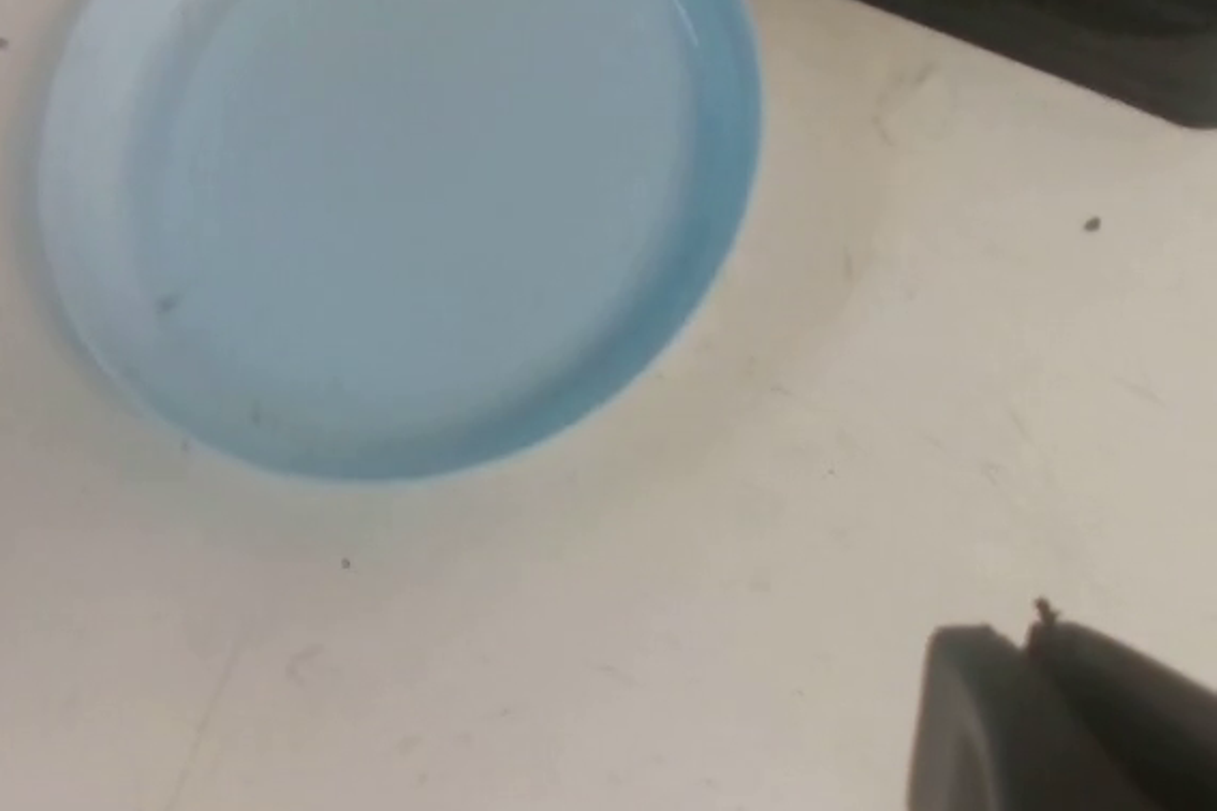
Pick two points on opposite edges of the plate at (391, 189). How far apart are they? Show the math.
Actual size ≈ 19.5 cm
Opposite edges: (33, 212), (745, 212)
Size in pixels = 745 − 33 = 712 px
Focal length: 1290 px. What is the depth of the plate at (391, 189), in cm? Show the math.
Distance from the camera = focal length × actual size ÷ size in pixels = 1290 × 19.5 ÷ 712 = 35.3 cm
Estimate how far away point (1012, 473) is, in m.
0.319
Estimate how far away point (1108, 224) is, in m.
0.329
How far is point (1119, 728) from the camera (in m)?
0.095
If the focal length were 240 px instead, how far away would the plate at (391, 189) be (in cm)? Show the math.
Distance from the camera = focal length × actual size ÷ size in pixels = 240 × 19.5 ÷ 712 = 6.6 cm
